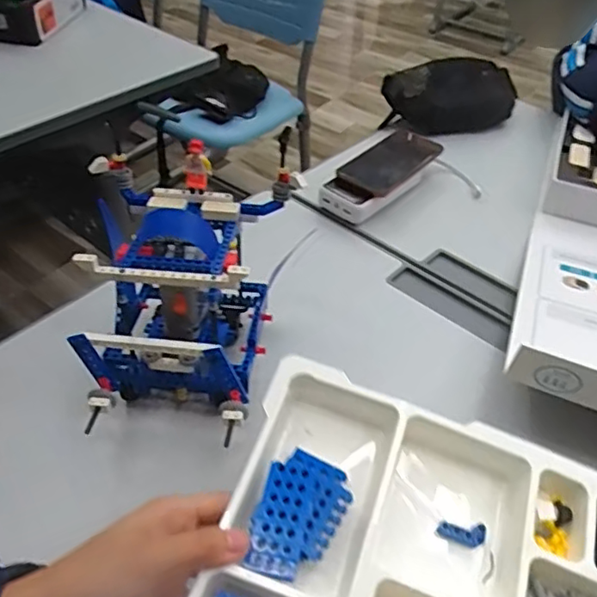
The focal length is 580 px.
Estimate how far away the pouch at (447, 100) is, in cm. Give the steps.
Opposite edges: (386, 100), (516, 91)
Actual span ≈ 21.3 cm
Span in the image = sqrt((516 - 386)^2 + (100 - 91)^2) = 130 px
Depth = focal length * actual span / span in the image = 580 * 21.3 / 130 = 95.0 cm
